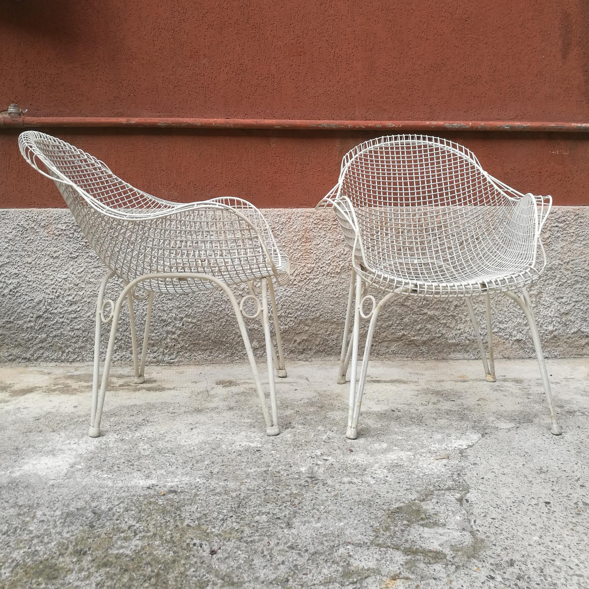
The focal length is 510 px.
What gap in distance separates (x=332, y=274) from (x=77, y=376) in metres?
1.36

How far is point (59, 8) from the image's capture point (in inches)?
101

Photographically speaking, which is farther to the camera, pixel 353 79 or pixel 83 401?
pixel 353 79

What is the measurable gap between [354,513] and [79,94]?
2412mm

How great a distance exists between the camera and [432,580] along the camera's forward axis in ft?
3.26

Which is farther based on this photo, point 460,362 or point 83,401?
point 460,362

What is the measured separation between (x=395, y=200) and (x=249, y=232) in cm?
112

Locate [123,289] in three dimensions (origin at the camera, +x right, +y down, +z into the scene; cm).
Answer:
(-81, -3, 240)

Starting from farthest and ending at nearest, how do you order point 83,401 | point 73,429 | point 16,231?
1. point 16,231
2. point 83,401
3. point 73,429

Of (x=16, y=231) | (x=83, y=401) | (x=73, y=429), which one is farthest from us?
(x=16, y=231)

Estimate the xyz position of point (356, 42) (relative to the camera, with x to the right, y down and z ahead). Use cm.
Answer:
(32, -132, 264)

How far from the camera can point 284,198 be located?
2664 mm

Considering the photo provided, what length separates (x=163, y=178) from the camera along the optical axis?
262cm

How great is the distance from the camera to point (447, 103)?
2686 mm

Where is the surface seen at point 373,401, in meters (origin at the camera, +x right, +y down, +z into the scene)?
(0.32, 0.44, 2.06)

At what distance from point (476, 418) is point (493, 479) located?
0.50 meters

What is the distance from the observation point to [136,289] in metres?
2.04

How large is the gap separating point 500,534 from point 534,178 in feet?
7.05

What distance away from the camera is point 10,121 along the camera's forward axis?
2.51 meters

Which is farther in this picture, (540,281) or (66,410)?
(540,281)

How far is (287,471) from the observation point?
4.70 feet

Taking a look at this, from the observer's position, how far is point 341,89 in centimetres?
265

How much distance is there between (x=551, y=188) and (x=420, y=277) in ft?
4.59
